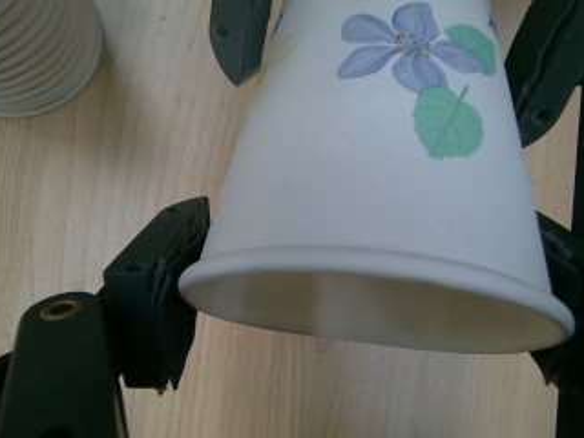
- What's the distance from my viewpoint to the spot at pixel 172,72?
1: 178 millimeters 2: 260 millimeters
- 1
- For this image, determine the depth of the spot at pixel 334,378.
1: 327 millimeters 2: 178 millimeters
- 2
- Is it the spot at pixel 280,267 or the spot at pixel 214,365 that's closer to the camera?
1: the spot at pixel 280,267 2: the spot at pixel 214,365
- 1
